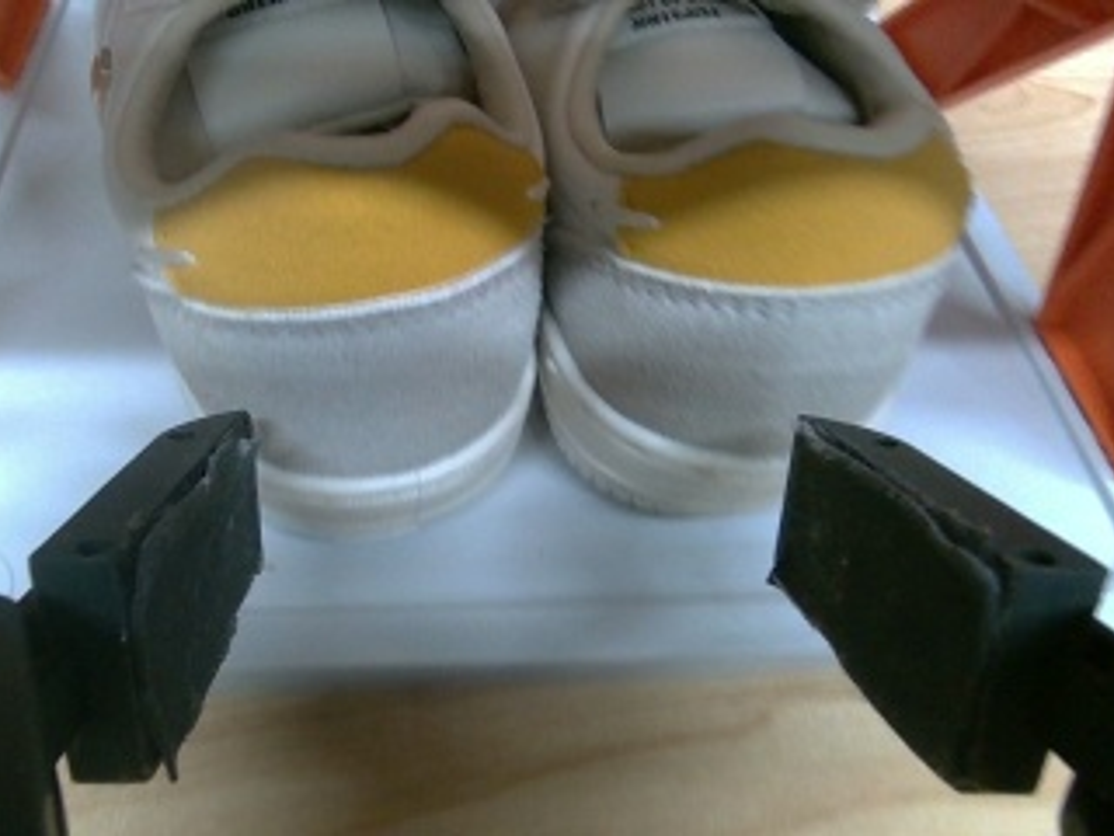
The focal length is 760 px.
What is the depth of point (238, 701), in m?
0.12
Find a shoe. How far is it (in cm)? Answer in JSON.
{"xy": [325, 144], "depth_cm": 8.6}
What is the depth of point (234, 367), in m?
0.09
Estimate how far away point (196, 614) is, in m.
0.08
